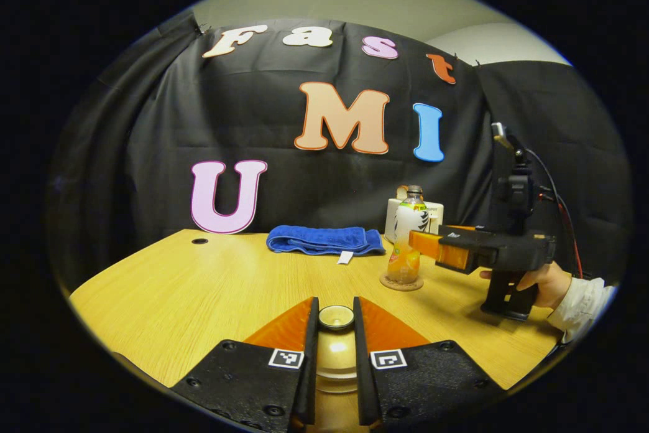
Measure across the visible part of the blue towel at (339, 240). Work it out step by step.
Real size ≈ 35.4 cm
Edges: (267, 239), (381, 242)
Size in the image = sqrt((381 - 267)^2 + (242 - 239)^2) = 114 px
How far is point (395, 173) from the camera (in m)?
0.782
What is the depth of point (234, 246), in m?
0.519
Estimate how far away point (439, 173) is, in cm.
80.0
